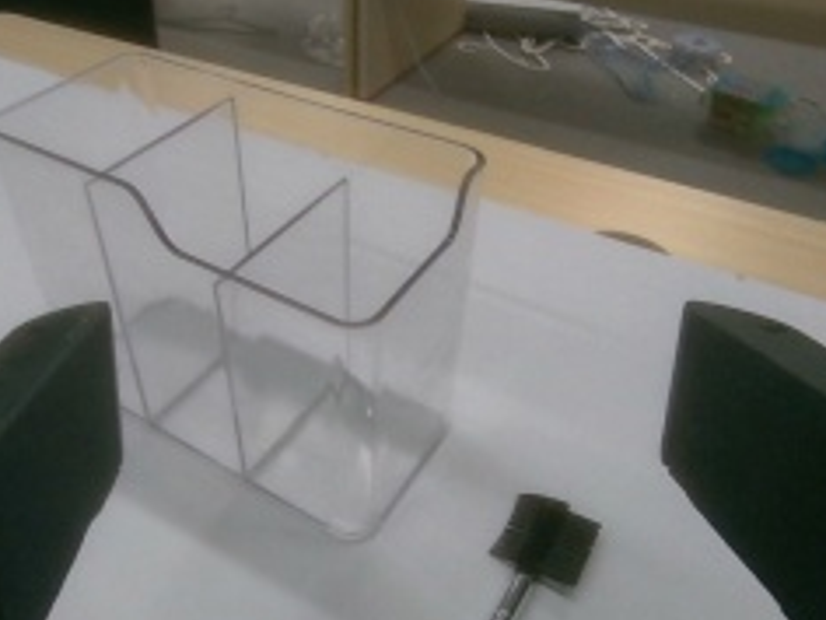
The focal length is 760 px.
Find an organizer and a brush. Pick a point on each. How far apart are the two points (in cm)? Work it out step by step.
Organizer: at (229, 208), depth ≈ 24.8 cm
Brush: at (544, 548), depth ≈ 21.9 cm
Difference across the image ≈ 13.8 cm
Depth difference = 24.8 - 21.9 = 2.9 cm
Total distance = √(difference across the image² + depth difference²) = √(13.8² + 2.9²) = 14.1 cm
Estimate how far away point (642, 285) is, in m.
0.31
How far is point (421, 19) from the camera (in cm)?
198.3
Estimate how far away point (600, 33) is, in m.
2.18
